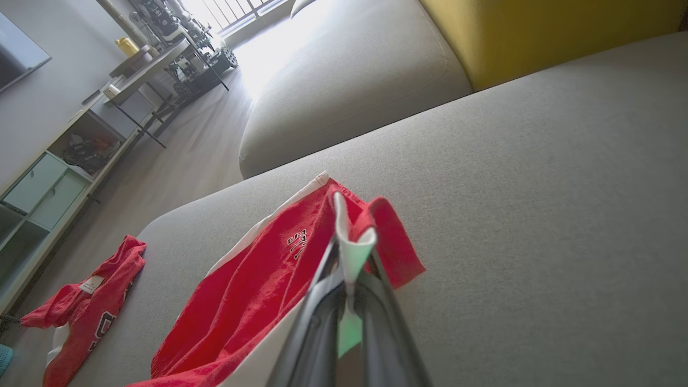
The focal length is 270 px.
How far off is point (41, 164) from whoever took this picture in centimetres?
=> 156.9 centimeters
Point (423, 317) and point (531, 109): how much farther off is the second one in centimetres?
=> 9.3 centimeters
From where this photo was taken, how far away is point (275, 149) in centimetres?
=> 63.3 centimeters
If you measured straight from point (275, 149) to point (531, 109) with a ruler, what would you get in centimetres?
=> 49.5 centimeters
